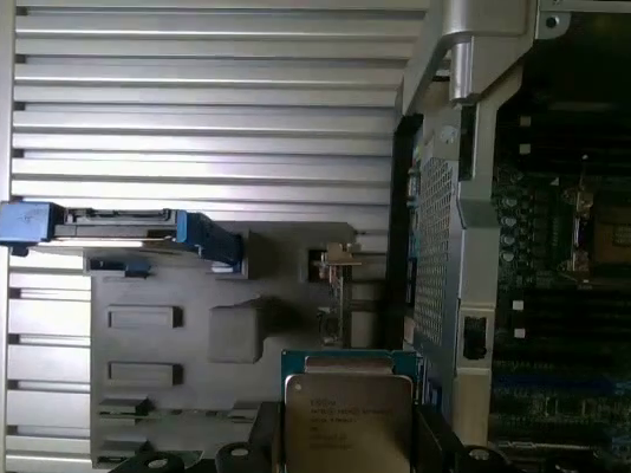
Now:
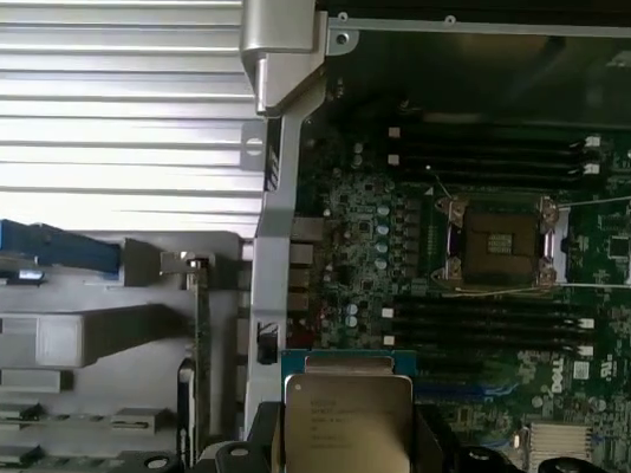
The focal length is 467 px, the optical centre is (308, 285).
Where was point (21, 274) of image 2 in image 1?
[128, 267]
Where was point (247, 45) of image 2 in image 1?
[449, 29]
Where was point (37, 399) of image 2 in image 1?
[146, 393]
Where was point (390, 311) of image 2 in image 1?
[520, 303]
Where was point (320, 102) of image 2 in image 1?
[516, 89]
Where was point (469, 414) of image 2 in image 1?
[593, 407]
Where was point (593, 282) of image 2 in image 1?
out of view
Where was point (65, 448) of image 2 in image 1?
[175, 443]
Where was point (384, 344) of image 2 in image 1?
[515, 337]
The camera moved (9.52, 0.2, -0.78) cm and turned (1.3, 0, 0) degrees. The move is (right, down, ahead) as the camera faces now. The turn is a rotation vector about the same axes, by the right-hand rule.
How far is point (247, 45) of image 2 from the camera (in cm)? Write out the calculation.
Match in image 1: (449, 29)
Lens distortion: small
Without the rotation = (449, 29) rotated by (-1.3, 0, 0) degrees = (447, 43)
Shift in x = 447 - 247 = 200 px
Pixels from centre = 447 - 308 = 139 px
Depth = (focal length · move right - pixels from centre · move ahead) / shift = (467 · 9.52 - 139 · (-0.78)) / 200 = (4445.84 - (-108.42)) / 200 = 4554.26 / 200 = 22.8 cm
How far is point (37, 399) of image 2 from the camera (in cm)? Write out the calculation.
Match in image 1: (146, 393)
Lens distortion: small
Without the rotation = (146, 393) rotated by (-1.3, 0, 0) degrees = (145, 404)
Shift in x = 145 - 37 = 108 px
Pixels from centre = 145 - 308 = -163 px
Depth = (focal length · move right - pixels from centre · move ahead) / shift = (467 · 9.52 - (-163) · (-0.78)) / 108 = (4445.84 - 127.14) / 108 = 4318.7 / 108 = 40.0 cm
